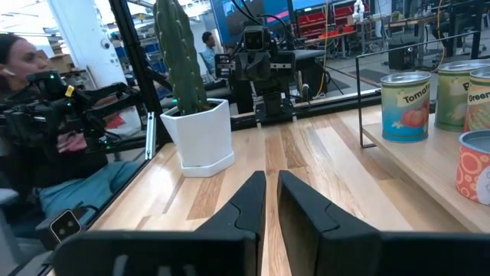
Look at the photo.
Operator: How far ahead along the tool axis is the green-labelled tin at pixel column 453, row 87 from the TCP?
Robot: ~0.284 metres.
Operator: Where does the orange can at pixel column 473, row 167 sit laterally compared with the fingertips?
Robot: 0.215 metres right.
Operator: Q: in the tool frame, how should the end effector translate to align with the green-labelled tin at pixel column 453, row 87?
Robot: 0.303 metres right / 0.000 metres up.
Operator: Left or right: which way must the jaws travel to line up with the yellow-green can at pixel column 478, row 95?
Robot: Right.
Operator: How far is the orange can at pixel column 473, row 167 beyond where the jaws currently end, along the gripper axis?
Robot: ~0.125 metres.
